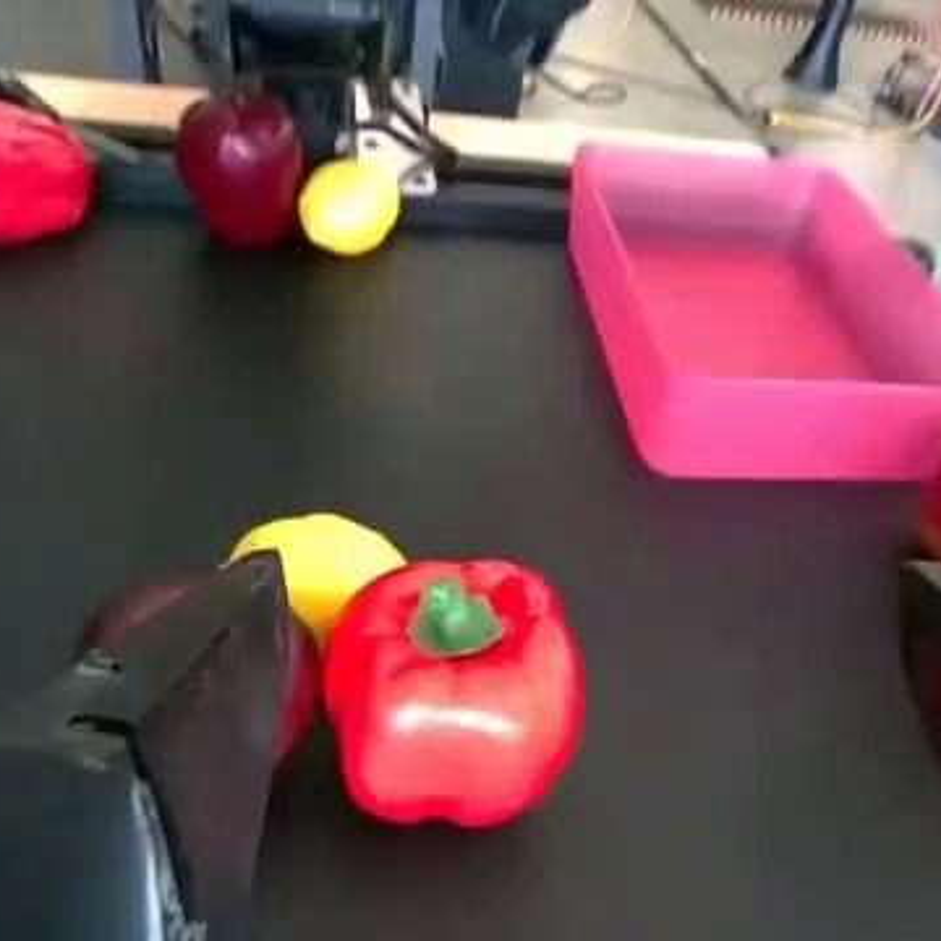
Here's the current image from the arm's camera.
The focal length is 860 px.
- With the gripper camera fixed, should the pink tray at (727, 299) be shifted right or left to centre it horizontally?
a. right
b. left
- b.
- Which is it for the red pepper at (453, 675) to reach the pink tray at (727, 299): farther from the camera, or closer to it?
a. farther
b. closer
- a.
- At a 0.03 m opening, is the dark red apple at (239, 155) narrow enough for the gripper fingers?
a. Yes
b. No
- b.
- The pink tray at (727, 299): which way does the dark red apple at (239, 155) have to move to get there, right or left?
a. left
b. right
- b.
- Would getting the dark red apple at (239, 155) to the red pepper at (453, 675) involve moving it closer to the camera or farther from the camera?
a. farther
b. closer
- b.
- The red pepper at (453, 675) stays where it is. Does the pink tray at (727, 299) need to be moved left or right to reach it?
a. right
b. left
- b.
